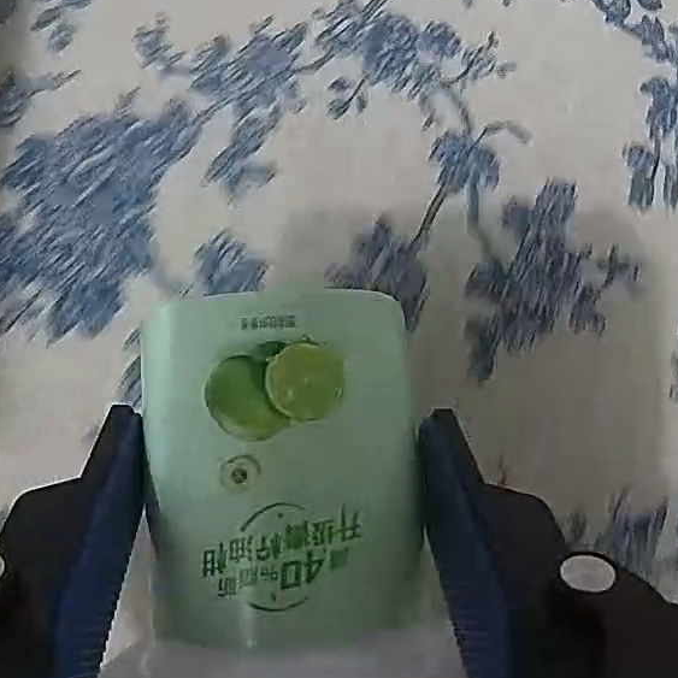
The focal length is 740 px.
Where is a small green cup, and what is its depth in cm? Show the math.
Location: (279, 482)
Endpoints: (147, 476), (418, 463)
Size in the image = sqrt((418 - 147)^2 + (476 - 463)^2) = 271 px
Actual size: about 4.1 cm
Distance from the camera = focal length * actual size / size in the image = 740 * 4.1 / 271 = 11.2 cm
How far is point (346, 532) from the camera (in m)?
0.10
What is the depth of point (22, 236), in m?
0.19
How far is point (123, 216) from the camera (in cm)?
18.7
